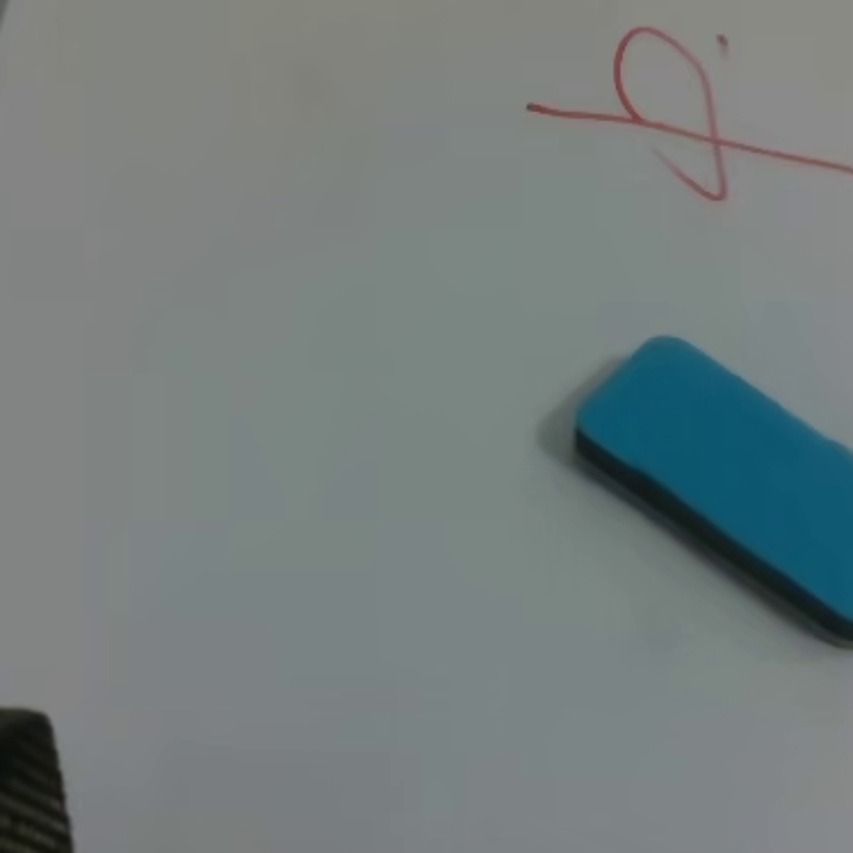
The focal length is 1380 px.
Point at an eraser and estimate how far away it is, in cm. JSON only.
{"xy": [762, 486], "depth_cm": 40.0}
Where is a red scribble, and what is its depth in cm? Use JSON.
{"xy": [689, 133], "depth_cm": 47.4}
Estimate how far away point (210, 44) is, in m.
0.48
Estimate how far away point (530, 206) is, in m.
0.46
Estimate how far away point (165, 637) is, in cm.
39.4
